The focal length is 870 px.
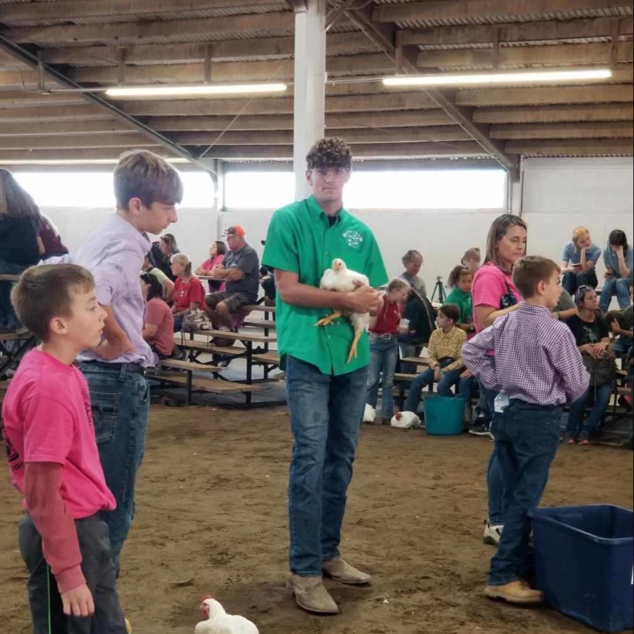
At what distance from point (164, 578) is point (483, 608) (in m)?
1.21

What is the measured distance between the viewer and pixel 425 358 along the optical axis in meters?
8.34

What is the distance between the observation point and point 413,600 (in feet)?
10.3

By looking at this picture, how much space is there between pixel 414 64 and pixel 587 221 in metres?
3.64

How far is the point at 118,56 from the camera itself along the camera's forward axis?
12.4 metres

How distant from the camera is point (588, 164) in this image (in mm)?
11016

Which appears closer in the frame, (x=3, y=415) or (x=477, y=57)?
(x=3, y=415)

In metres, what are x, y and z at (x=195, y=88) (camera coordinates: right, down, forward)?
(-1.53, -2.87, 10.94)

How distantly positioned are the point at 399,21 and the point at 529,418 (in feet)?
26.2

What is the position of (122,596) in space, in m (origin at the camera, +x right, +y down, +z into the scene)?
(-0.71, 1.01, 3.16)

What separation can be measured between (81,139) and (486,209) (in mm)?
7858

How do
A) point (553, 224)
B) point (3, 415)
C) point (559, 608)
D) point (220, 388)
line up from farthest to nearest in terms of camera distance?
1. point (553, 224)
2. point (220, 388)
3. point (559, 608)
4. point (3, 415)

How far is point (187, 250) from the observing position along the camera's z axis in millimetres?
17125

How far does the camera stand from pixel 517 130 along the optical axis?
1325cm

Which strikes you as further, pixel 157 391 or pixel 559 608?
pixel 157 391

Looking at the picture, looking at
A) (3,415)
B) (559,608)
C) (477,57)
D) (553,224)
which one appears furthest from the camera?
(553,224)

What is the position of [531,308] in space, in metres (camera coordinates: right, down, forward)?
(0.75, -0.03, 3.05)

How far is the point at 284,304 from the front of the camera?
3.05 m

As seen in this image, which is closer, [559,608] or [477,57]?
[559,608]

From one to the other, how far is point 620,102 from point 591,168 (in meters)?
10.9

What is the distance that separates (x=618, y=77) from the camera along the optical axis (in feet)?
26.5

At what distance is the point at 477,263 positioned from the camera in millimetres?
8852

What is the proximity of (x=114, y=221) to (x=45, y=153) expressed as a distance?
16.5 m
